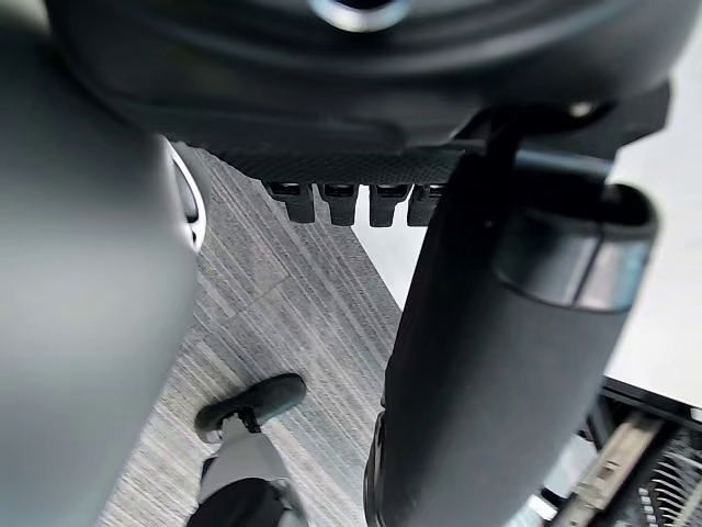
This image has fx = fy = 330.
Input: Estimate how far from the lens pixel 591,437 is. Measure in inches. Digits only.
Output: 15.5
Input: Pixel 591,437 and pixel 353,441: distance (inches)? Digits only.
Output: 17.2
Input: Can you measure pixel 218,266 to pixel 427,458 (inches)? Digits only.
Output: 21.3
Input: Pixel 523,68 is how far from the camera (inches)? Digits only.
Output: 1.6
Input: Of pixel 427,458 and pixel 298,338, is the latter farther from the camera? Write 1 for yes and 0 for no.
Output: 1
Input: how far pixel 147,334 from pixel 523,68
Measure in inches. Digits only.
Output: 2.9
